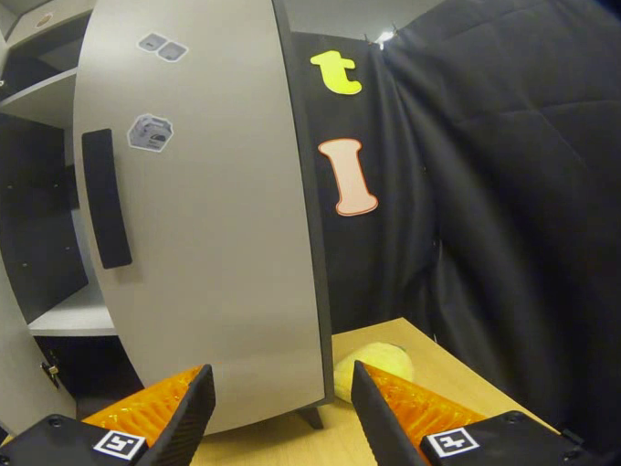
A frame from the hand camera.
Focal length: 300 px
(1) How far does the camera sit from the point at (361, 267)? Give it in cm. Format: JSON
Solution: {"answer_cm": 102.1}
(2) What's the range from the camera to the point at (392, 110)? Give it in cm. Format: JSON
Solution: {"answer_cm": 112.8}
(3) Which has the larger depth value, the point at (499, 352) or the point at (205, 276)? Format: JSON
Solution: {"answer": "point at (499, 352)"}
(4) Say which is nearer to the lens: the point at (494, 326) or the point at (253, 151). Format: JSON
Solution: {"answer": "point at (253, 151)"}
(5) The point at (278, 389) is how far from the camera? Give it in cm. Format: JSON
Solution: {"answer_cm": 37.4}
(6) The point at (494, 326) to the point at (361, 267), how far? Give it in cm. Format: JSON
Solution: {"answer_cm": 55.4}
